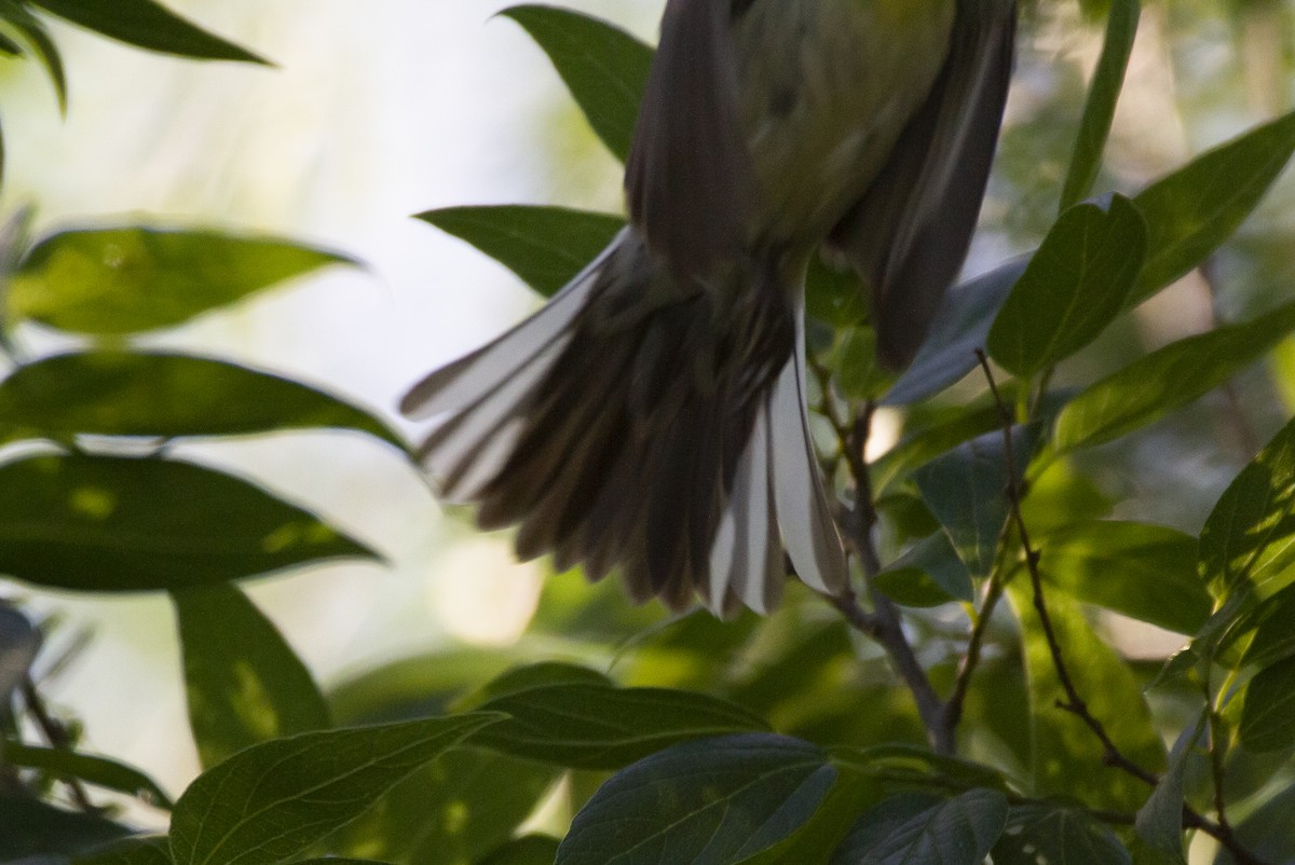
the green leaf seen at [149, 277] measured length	60 millimetres
